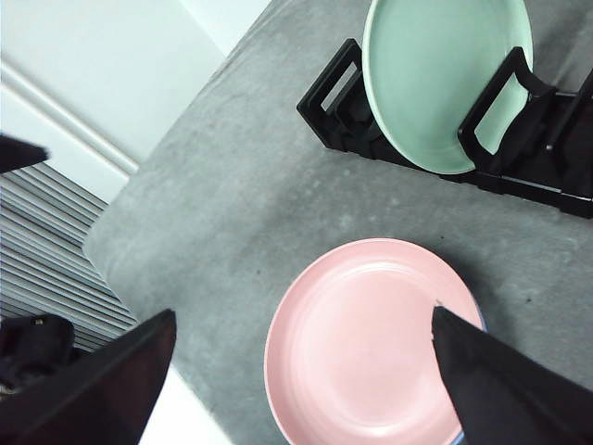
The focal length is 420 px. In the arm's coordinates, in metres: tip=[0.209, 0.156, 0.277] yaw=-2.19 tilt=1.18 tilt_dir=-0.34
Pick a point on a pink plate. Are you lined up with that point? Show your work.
Pink plate: at (353, 377)
Where the gripper would land if lowered vertically: below the picture
Offset right in the picture ≈ -0.104 m
Offset up in the picture ≈ 0.083 m
Picture right, in the arm's axes = (cos(yaw), sin(yaw)) = (cos(-2.19), sin(-2.19)) = (-0.580, -0.814)
Picture up, in the arm's axes = (-sin(yaw), cos(yaw)) = (0.814, -0.580)
Move = offset right · picture right + offset up · picture up = -0.104 · (-0.580, -0.814) + 0.083 · (0.814, -0.580) = (0.128, 0.037) m
New position = tip + move = (0.209, 0.156) + (0.128, 0.037) = (0.337, 0.193) m
Length of the move = √(0.128² + 0.037²) = 0.133 m
Lined up (within 0.02 m)? 0.133 ≥ 0.02, so no
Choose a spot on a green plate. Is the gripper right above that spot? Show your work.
Green plate: at (433, 53)
Where the gripper would land if lowered vertically: below the picture
Offset right in the picture ≈ 0.057 m
Offset up in the picture ≈ 0.312 m
Picture right, in the arm's axes = (cos(yaw), sin(yaw)) = (cos(-2.19), sin(-2.19)) = (-0.580, -0.814)
Picture up, in the arm's axes = (-sin(yaw), cos(yaw)) = (0.814, -0.580)
Move = offset right · picture right + offset up · picture up = 0.057 · (-0.580, -0.814) + 0.312 · (0.814, -0.580) = (0.221, -0.227) m
New position = tip + move = (0.209, 0.156) + (0.221, -0.227) = (0.430, -0.071) m
Length of the move = √(0.221² + (-0.227)²) = 0.317 m
Lined up (within 0.02 m)? 0.317 ≥ 0.02, so no
